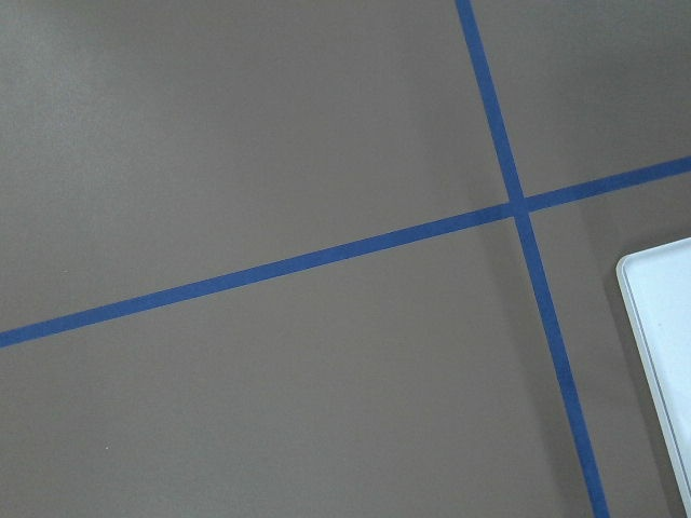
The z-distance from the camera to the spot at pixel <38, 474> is 13.3 inches.
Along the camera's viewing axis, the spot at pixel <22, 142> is 13.7 inches out.
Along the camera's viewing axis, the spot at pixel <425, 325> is 13.1 inches out.
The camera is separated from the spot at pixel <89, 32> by 13.7 inches.
